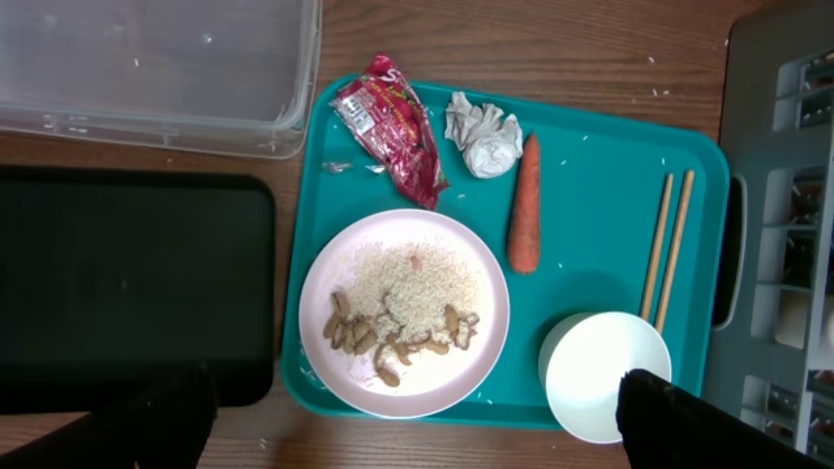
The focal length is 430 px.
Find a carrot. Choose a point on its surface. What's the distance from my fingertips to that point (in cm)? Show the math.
Where the fingertips would meet: pixel (413, 385), depth ≈ 9.5 cm
Carrot: pixel (525, 226), depth ≈ 38.2 cm
Ahead = object depth − fingertip depth = 38.2 − 9.5 = 28.7 cm
Right of the fingertips ≈ 9.8 cm
Down from the fingertips ≈ -4.2 cm
Total distance = √(ahead² + right² + down²) = √(28.7² + 9.8² + (-4.2)²) = 30.6 cm
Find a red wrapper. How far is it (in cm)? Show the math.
Position in the image: (378, 104)
Edges: (358, 78), (440, 190)
Apparent size = √((440 − 358)² + (190 − 78)²) = 139 px
True size ≈ 11.8 cm
Depth = focal length × true size / apparent size = 430 × 11.8 / 139 = 36.5 cm
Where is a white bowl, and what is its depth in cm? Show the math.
Position in the image: (601, 344)
Edges: (557, 419), (641, 319)
Apparent size = √((641 − 557)² + (419 − 319)²) = 131 px
True size ≈ 11.6 cm
Depth = focal length × true size / apparent size = 430 × 11.6 / 131 = 38.1 cm
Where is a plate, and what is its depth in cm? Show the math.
Position in the image: (441, 378)
Edges: (300, 313), (508, 313)
Apparent size = 508 − 300 = 208 px
True size ≈ 18.7 cm
Depth = focal length × true size / apparent size = 430 × 18.7 / 208 = 38.7 cm
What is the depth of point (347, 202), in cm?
38.1
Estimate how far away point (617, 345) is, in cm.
39.6
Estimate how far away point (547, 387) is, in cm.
37.1
